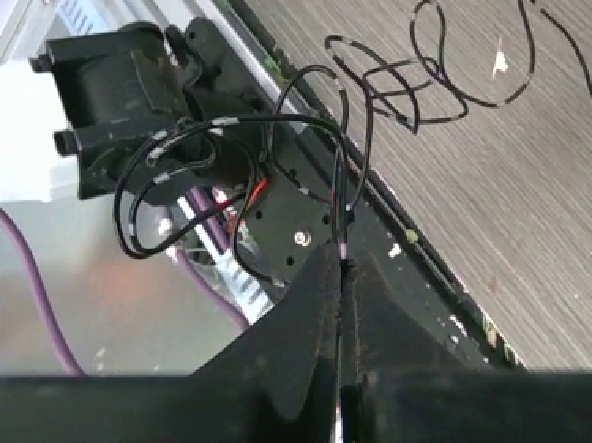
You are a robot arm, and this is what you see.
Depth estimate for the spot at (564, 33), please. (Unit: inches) 13.2
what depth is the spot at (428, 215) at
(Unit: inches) 15.4
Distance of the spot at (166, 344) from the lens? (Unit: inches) 21.2
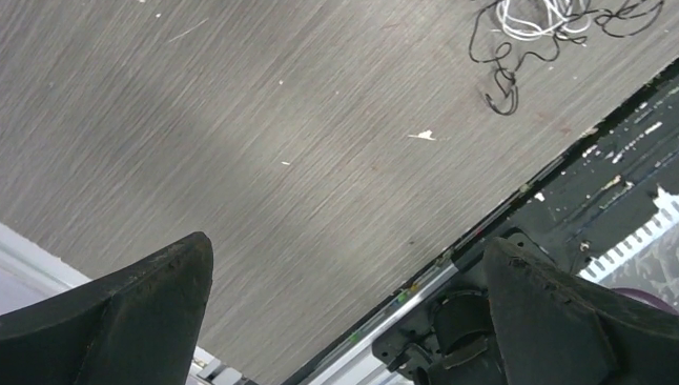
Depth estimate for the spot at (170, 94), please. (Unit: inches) 14.4
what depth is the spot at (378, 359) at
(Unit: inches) 19.1
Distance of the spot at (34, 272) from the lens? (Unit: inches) 18.2
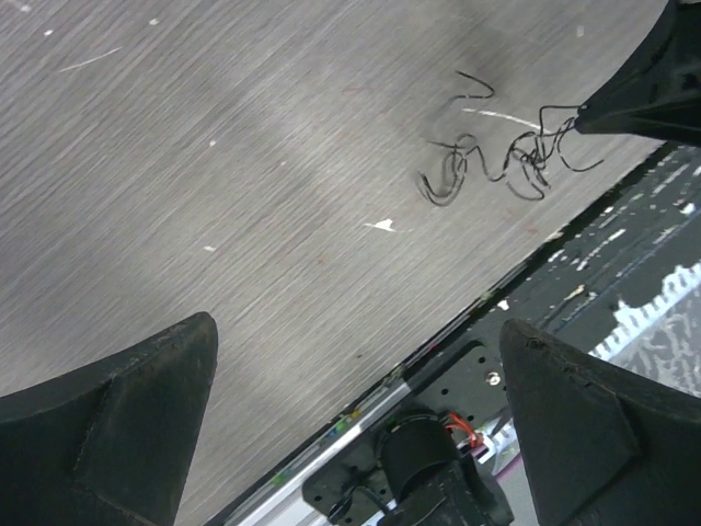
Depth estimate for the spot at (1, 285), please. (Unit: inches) 12.0
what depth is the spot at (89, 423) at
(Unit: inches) 3.2
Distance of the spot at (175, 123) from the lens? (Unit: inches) 11.5
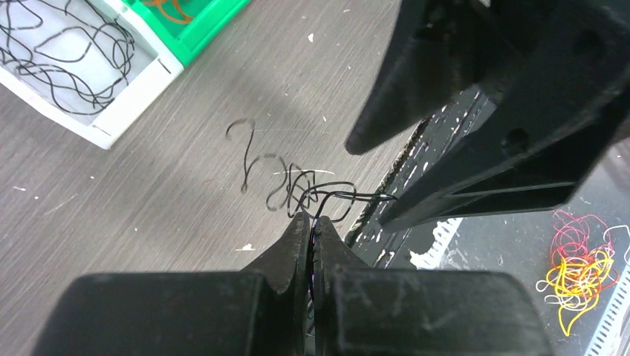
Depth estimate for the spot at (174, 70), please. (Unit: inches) 13.4
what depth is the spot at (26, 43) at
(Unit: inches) 13.1
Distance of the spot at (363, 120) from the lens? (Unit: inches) 6.6
